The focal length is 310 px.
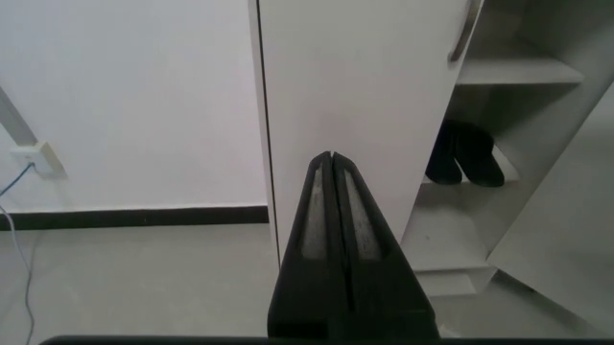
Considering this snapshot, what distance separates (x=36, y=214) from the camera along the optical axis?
0.96 metres

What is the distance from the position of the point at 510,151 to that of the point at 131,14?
85.3 cm

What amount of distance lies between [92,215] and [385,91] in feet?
3.18

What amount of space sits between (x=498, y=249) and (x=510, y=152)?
0.742ft

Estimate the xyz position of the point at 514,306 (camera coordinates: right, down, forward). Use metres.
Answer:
(0.580, 0.361, 0.872)

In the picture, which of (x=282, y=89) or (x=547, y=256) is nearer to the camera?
(x=282, y=89)

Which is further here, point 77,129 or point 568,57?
point 77,129

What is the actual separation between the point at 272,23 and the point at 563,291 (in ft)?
2.64

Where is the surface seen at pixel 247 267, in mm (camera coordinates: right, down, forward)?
(-174, 268, 927)

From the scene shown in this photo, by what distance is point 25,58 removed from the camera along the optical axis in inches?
26.28

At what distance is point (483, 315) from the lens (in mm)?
853

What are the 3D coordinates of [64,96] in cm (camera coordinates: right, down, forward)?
(-55.9, -18.6, 72.6)

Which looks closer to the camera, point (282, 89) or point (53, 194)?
point (282, 89)

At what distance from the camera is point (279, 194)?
0.54m

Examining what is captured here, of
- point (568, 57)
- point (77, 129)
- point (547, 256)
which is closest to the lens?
point (568, 57)

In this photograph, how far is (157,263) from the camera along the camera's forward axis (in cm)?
93.4

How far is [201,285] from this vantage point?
2.916 feet

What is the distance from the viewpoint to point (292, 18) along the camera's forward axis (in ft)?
1.18

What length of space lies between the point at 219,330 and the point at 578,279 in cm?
82.3

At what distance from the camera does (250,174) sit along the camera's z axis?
912 millimetres

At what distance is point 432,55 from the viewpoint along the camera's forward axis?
0.40 meters

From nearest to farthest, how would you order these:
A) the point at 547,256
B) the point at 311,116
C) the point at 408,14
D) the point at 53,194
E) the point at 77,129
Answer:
the point at 408,14 → the point at 311,116 → the point at 547,256 → the point at 77,129 → the point at 53,194

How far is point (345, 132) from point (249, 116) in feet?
1.24
